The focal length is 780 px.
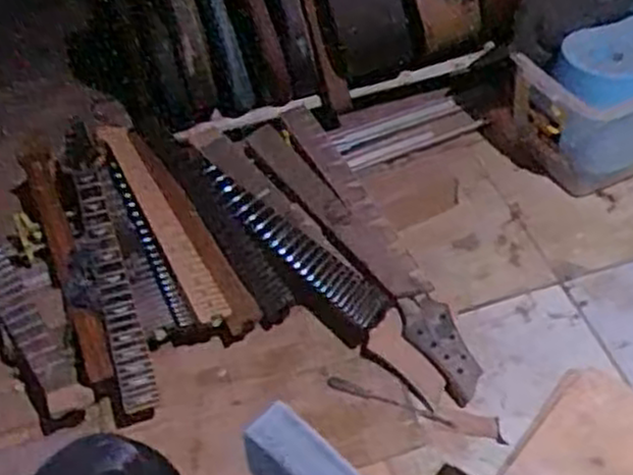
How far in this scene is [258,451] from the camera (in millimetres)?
504

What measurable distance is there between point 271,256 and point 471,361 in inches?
14.75

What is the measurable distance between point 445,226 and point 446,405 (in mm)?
358

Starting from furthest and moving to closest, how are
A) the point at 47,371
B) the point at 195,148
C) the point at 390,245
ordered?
the point at 195,148
the point at 390,245
the point at 47,371

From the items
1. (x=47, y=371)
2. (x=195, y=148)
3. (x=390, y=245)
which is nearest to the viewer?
(x=47, y=371)

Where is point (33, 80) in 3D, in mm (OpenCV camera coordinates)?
(-625, -347, 1717)

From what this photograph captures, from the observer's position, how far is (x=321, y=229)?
1.350m

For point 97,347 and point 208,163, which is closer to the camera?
point 97,347

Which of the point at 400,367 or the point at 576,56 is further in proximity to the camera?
the point at 576,56

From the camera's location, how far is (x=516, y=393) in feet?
4.044

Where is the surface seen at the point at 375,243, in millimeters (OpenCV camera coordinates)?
(102, 10, 1347)

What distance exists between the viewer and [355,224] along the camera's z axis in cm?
136.6

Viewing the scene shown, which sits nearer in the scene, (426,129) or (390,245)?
(390,245)

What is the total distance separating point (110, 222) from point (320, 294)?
392mm

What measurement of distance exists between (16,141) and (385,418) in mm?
847

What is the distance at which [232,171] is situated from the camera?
4.792 ft

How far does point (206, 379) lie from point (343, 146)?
1.770 ft

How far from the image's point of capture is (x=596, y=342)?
129.1cm

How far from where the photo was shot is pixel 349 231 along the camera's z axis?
1356 millimetres

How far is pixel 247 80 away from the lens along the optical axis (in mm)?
1619

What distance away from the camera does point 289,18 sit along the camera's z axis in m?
1.482

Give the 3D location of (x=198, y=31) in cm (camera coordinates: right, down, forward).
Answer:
(-23.5, -41.0, 155.0)

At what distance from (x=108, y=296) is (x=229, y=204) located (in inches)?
10.84
